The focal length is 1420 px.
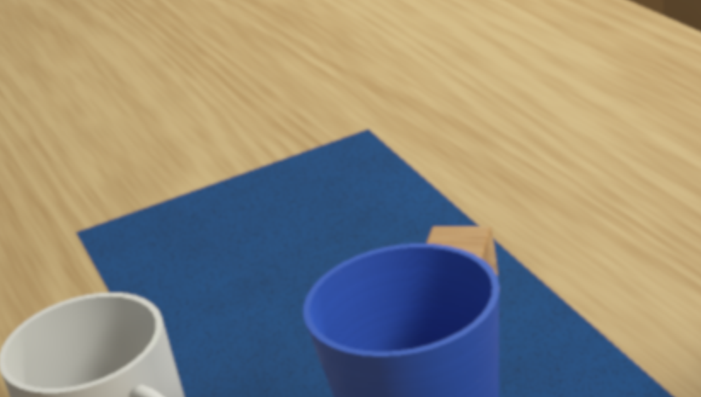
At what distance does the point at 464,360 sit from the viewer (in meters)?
0.62

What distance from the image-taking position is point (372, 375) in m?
0.62

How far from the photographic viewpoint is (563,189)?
0.93m

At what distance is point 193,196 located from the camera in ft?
3.32

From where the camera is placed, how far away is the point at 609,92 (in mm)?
1042

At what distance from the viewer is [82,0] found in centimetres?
141.0

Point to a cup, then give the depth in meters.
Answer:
(417, 394), 0.624 meters

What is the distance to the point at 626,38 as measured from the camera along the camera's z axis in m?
1.12
